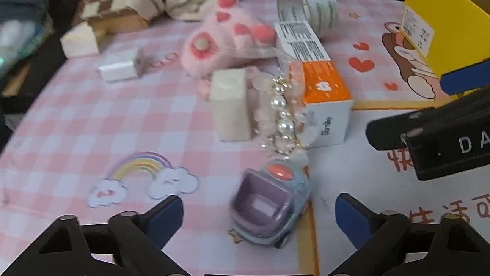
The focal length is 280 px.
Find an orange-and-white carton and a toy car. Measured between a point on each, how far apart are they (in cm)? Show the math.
Orange-and-white carton: at (327, 98), depth ≈ 21.5 cm
Toy car: at (270, 199), depth ≈ 17.4 cm
Difference across the image ≈ 8.2 cm
Depth difference = 21.5 - 17.4 = 4.1 cm
Straight-line distance = √(difference across the image² + depth difference²) = √(8.2² + 4.1²) = 9.2 cm
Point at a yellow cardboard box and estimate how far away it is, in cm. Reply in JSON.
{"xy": [458, 22], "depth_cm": 25.4}
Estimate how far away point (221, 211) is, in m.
0.21
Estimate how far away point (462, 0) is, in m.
0.24
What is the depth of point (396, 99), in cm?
29.0
